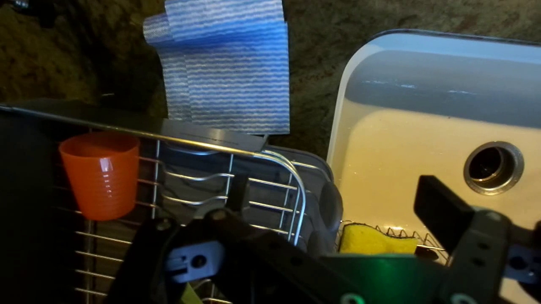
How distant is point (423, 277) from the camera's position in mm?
87

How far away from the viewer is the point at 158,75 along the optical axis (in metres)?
0.401

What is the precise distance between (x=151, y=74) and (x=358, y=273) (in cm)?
38.8

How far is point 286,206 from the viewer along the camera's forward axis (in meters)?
0.380

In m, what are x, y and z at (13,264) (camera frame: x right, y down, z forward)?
(-0.284, 0.122, 0.339)

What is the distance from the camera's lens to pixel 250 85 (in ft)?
1.283

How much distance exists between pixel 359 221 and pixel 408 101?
10.41 inches

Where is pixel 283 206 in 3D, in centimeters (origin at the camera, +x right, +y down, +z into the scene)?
(1.3, 6.6, 38.1)

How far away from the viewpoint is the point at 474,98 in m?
0.567

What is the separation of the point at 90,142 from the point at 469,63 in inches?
19.85

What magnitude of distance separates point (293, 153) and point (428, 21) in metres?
0.219

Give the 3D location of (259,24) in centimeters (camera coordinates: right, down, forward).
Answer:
(-1.6, -14.5, 34.9)

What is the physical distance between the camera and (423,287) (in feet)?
0.274

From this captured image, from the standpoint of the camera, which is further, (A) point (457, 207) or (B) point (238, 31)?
(B) point (238, 31)

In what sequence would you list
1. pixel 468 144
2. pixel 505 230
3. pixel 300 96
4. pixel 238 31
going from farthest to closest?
pixel 468 144, pixel 300 96, pixel 238 31, pixel 505 230

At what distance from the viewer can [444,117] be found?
59.1 centimetres

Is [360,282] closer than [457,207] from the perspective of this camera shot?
Yes

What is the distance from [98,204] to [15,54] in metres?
0.259

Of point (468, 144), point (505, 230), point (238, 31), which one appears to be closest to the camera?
point (505, 230)

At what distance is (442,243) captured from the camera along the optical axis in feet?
0.442

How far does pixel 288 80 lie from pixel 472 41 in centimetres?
22.3

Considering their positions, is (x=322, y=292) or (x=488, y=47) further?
(x=488, y=47)

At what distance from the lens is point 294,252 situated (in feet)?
0.290
